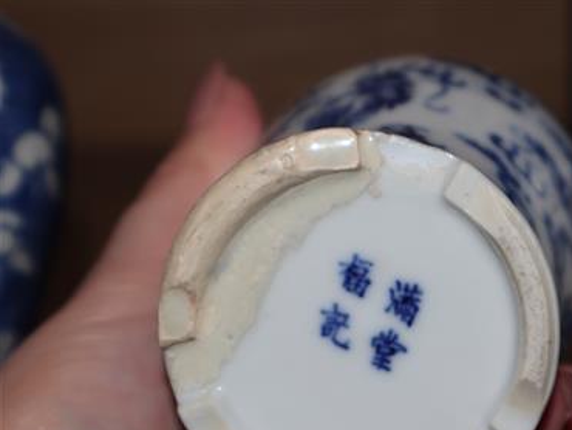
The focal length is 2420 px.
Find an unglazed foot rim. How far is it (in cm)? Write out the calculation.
Position in the image: (203, 382)
Opposite edges: (181, 231), (534, 426)
Size in pixels = √((534 - 181)² + (426 - 231)²) = 403 px
Physical size ≈ 7.5 cm
Depth = focal length · physical size / size in pixels = 2420 · 7.5 / 403 = 45.0 cm
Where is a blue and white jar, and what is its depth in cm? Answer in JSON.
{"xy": [382, 294], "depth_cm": 45.6}
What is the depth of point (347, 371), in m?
0.458
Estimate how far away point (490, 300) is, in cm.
45.3
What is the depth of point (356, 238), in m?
0.455
